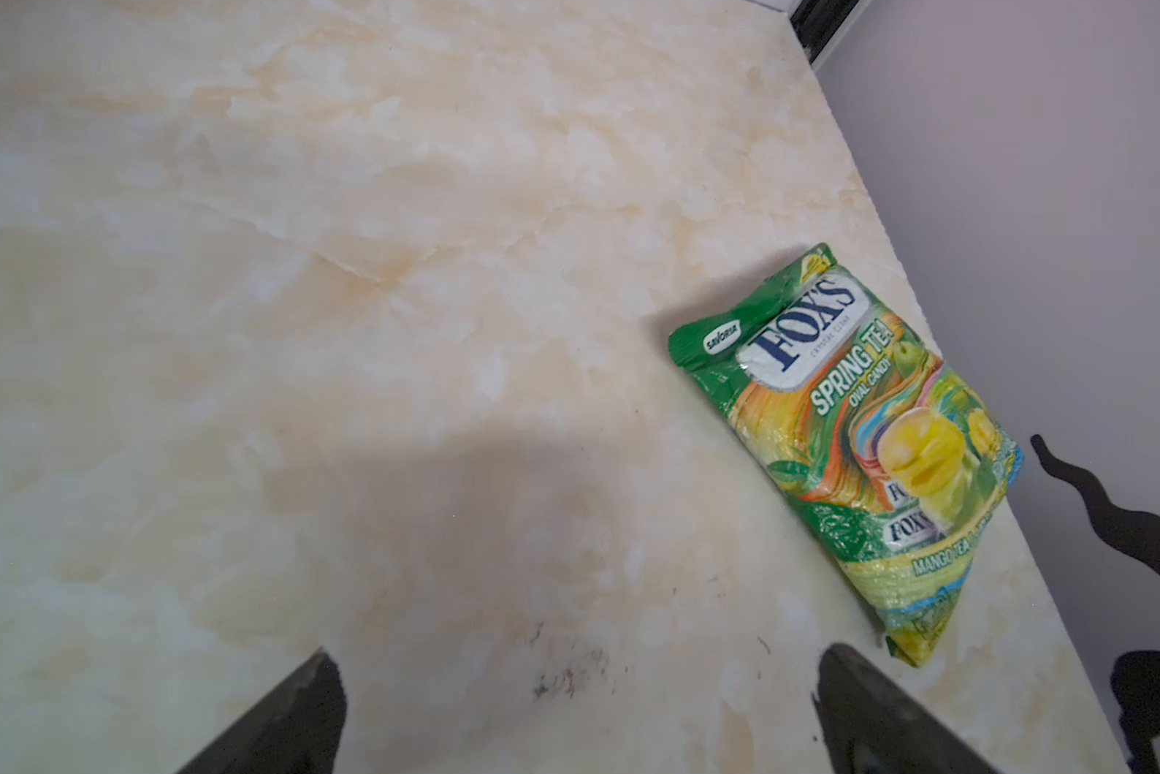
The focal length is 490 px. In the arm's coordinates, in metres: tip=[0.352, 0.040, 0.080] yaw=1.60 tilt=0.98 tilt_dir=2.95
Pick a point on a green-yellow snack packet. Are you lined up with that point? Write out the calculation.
Green-yellow snack packet: pixel (888, 457)
Going straight down, the gripper lands at: (505, 672)
Error right in the image: about 0.158 m
Error up in the image: about 0.075 m
Image right, in the arm's axes = (cos(yaw), sin(yaw)) = (cos(1.60), sin(1.60)) = (-0.029, 1.000)
Image up, in the arm's axes = (-sin(yaw), cos(yaw)) = (-1.000, -0.029)
Move = error right * image right + error up * image up = 0.158 * (-0.029, 1.000) + 0.075 * (-1.000, -0.029) = (-0.080, 0.156) m
Goal = tip + move = (0.352, 0.040) + (-0.080, 0.156) = (0.272, 0.196) m
Length of the move = sqrt((-0.080)^2 + 0.156^2) = 0.175 m
Lined up (within 0.02 m)? 0.175 >= 0.02, so no
